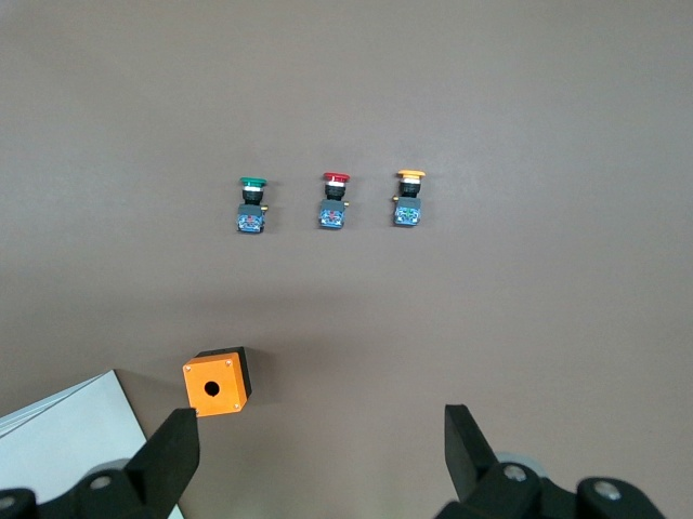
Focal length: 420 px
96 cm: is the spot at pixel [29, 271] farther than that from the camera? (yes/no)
no
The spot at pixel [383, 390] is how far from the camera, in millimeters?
Close to 649 mm.
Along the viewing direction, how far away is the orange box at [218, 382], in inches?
I'd estimate 23.1 in.
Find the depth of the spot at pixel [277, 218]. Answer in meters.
It's about 0.626 m away.
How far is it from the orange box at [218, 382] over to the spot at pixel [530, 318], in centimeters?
Roughly 46.7 cm in a straight line.
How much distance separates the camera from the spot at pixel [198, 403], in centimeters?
Roughly 59.4 cm.
